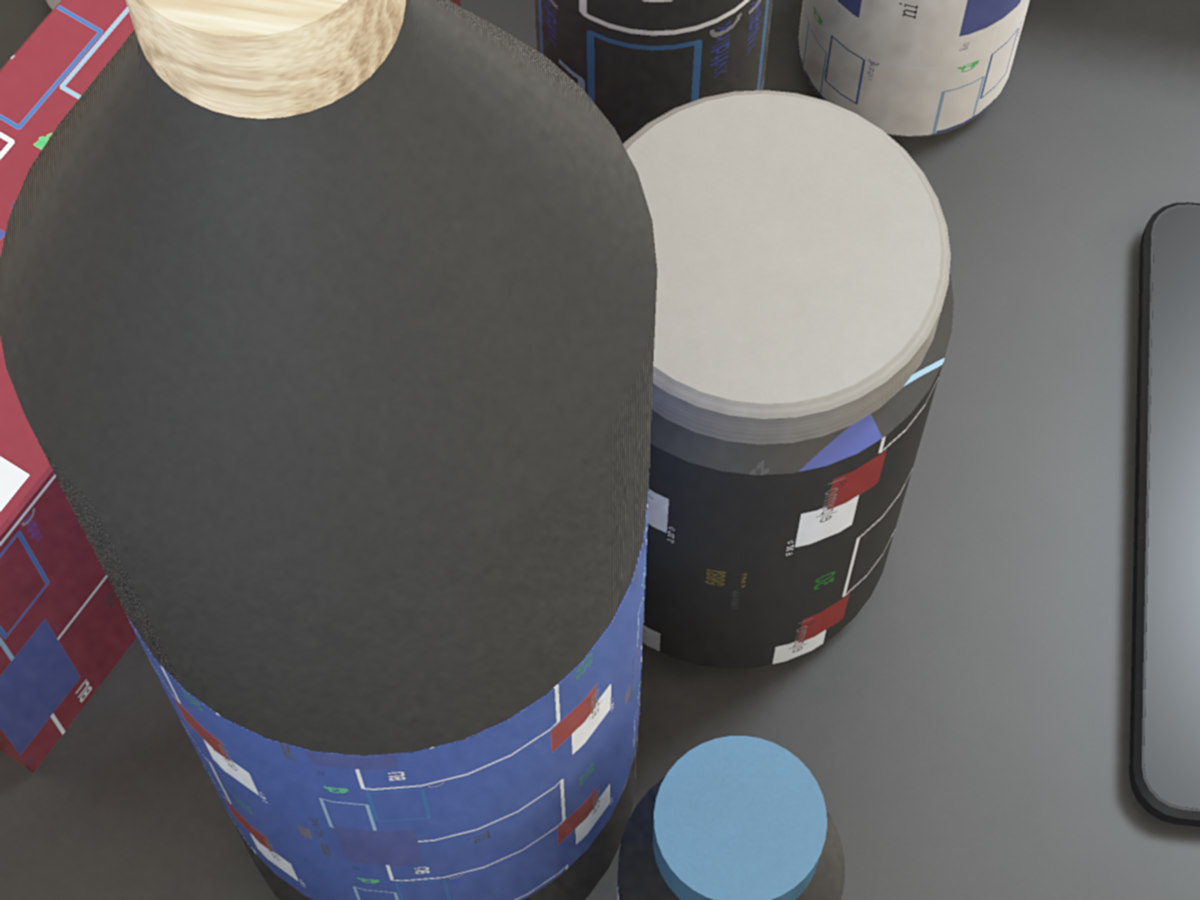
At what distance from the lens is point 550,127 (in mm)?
311

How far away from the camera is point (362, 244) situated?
0.284 m

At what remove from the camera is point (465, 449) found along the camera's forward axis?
0.307 m

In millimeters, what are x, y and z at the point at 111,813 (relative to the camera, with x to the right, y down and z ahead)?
(-106, 79, 539)

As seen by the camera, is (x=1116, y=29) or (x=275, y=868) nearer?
(x=275, y=868)

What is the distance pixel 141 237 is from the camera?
0.948 feet

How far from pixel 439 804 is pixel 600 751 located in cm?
4.4

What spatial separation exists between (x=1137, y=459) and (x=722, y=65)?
0.133 metres

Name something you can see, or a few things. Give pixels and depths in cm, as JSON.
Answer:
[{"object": "jar", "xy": [782, 368], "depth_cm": 43.4}]

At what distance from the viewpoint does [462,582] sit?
1.070ft

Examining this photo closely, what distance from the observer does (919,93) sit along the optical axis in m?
0.585

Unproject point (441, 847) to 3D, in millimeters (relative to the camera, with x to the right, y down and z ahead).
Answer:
(-28, 70, 437)

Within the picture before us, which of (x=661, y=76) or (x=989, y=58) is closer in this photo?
(x=661, y=76)

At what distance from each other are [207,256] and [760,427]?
6.63 inches

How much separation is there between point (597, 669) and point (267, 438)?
117 millimetres

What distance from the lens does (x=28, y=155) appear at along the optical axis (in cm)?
49.6

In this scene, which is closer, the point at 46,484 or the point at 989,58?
the point at 46,484

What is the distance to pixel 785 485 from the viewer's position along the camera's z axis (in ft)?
1.484
